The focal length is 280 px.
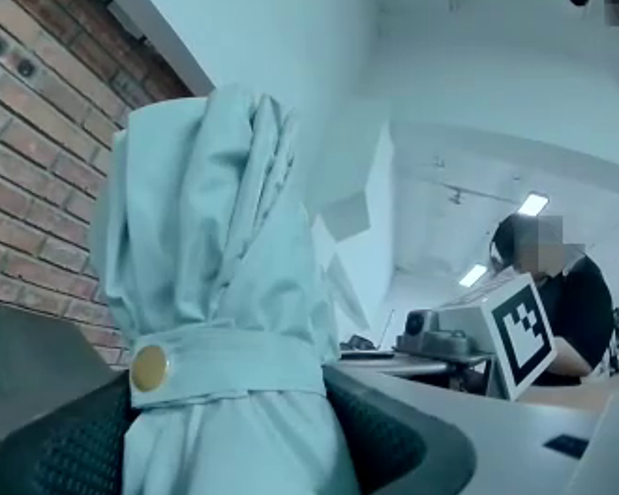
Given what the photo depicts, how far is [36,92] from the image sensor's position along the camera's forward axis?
1.078 ft

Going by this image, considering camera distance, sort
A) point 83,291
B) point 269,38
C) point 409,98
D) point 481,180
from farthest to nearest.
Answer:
1. point 481,180
2. point 409,98
3. point 269,38
4. point 83,291

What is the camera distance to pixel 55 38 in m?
0.320

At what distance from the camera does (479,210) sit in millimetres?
3356

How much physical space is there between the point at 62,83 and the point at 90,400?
0.647 meters

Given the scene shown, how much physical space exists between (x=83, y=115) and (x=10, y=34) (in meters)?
0.225

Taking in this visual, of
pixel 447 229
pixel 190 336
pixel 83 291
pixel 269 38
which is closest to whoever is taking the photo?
pixel 190 336

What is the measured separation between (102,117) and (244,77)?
39.5 cm

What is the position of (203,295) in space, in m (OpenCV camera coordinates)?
(-0.030, 0.014, 0.078)

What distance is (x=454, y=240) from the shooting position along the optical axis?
4154mm

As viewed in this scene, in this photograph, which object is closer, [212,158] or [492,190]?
[212,158]

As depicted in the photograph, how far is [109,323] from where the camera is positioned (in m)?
0.638

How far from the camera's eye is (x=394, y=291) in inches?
210.96

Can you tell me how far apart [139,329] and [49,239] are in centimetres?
61.0

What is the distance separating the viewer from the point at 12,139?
1.030 ft

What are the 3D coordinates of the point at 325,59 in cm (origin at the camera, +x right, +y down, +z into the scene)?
(10.3, -79.5, 108.8)

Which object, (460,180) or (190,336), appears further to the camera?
(460,180)

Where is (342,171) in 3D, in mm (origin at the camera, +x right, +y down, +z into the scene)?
(156, -344, 1294)

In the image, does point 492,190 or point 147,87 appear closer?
point 147,87

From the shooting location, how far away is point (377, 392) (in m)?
0.071

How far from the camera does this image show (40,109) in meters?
0.346

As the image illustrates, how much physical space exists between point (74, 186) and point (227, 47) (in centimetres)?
50.7

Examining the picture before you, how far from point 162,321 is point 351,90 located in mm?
1651
